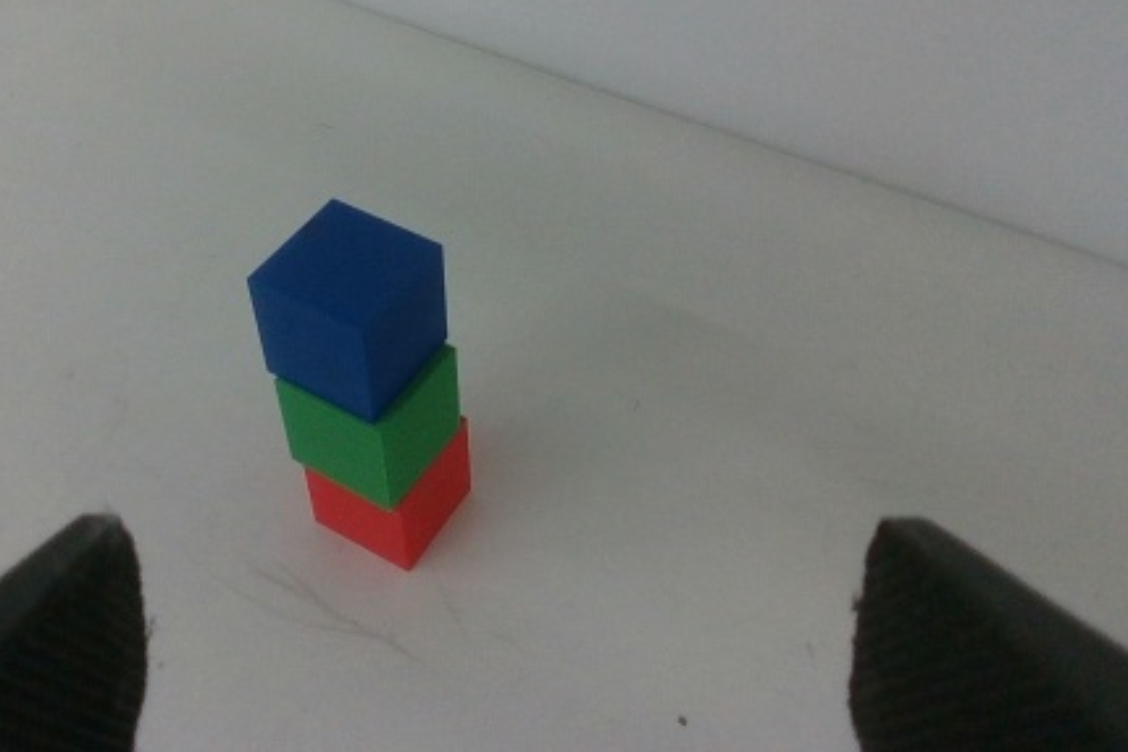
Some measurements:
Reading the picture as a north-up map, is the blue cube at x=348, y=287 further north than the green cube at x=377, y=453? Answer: yes
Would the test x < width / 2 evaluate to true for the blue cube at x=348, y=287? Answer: yes
